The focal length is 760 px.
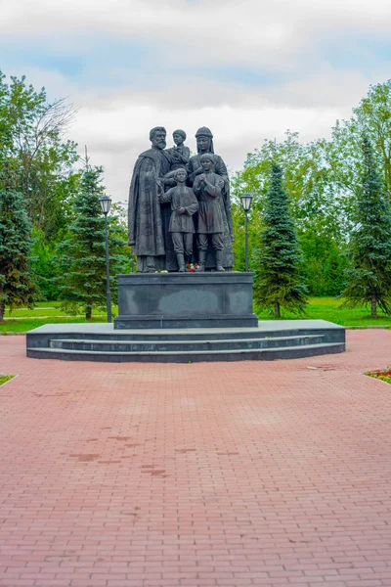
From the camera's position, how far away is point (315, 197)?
4725cm

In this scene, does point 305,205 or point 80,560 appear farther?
point 305,205

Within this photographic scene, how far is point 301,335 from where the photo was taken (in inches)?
640

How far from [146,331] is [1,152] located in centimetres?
2562

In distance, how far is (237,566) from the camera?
14.5ft

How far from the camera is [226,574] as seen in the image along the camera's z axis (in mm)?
4301

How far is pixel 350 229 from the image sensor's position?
29656mm

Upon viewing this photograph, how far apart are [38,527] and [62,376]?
7758 mm

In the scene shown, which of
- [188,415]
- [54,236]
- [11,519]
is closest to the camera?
[11,519]

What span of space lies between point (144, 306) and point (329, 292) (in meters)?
28.8

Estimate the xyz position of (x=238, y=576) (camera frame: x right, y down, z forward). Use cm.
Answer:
(24, 159, 428)

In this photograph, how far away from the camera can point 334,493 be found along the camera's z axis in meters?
5.84

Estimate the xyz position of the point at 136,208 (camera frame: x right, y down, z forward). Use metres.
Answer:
(-1.36, -1.94, 17.42)

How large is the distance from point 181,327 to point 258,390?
564cm

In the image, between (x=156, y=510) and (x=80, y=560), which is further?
(x=156, y=510)

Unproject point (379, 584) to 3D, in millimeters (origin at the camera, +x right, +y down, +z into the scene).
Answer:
(1004, 1584, 4141)

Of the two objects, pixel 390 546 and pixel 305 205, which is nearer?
pixel 390 546

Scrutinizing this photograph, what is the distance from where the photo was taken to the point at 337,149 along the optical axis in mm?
45312

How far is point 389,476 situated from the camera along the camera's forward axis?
6.29 m

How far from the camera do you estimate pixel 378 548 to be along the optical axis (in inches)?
184

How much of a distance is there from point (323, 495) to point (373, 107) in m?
39.8

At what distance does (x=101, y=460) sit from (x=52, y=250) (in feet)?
129

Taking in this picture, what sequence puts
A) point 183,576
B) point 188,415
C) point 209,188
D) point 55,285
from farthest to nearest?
1. point 55,285
2. point 209,188
3. point 188,415
4. point 183,576
